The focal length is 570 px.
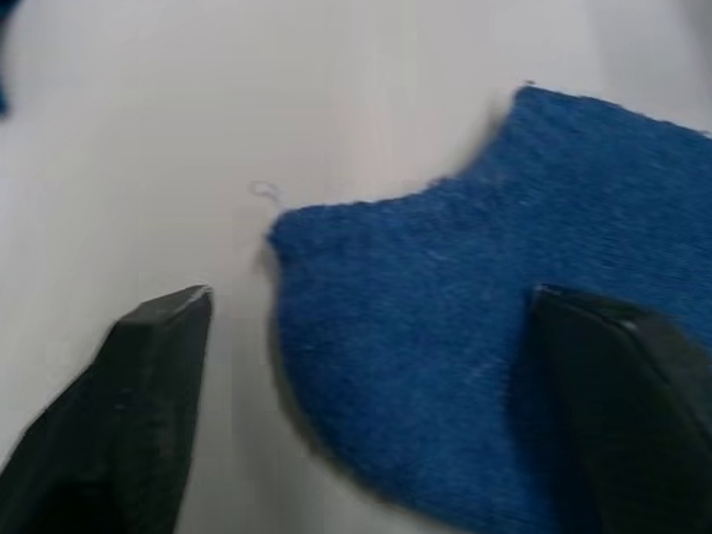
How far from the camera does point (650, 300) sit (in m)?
0.104

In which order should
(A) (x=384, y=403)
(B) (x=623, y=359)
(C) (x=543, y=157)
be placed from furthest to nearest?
(C) (x=543, y=157), (A) (x=384, y=403), (B) (x=623, y=359)

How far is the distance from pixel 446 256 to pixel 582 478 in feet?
0.122

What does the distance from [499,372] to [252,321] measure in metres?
0.041

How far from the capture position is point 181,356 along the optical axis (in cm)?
7.4

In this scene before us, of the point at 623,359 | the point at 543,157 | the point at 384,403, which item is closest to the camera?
the point at 623,359

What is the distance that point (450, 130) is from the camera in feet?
0.408

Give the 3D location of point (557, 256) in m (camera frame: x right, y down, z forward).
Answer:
(0.035, -0.002, 0.102)

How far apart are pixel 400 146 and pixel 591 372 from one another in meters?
0.064

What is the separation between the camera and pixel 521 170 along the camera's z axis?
113 millimetres

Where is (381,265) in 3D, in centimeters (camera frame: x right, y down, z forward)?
(0.4, 0.0, 10.0)

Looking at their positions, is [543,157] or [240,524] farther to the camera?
[543,157]

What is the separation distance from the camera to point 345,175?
11.7 centimetres

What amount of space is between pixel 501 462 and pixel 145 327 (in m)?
0.056

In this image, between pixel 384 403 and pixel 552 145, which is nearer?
pixel 384 403

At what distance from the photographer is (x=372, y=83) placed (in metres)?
0.133

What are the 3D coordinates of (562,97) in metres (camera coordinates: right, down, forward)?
(0.044, -0.036, 0.123)

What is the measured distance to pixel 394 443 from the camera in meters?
0.088

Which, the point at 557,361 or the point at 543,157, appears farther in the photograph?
the point at 543,157

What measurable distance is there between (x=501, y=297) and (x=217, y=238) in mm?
52

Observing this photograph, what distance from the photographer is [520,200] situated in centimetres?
11.0

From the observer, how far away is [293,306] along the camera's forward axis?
0.324 ft

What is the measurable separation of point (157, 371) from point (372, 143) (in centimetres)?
7.3
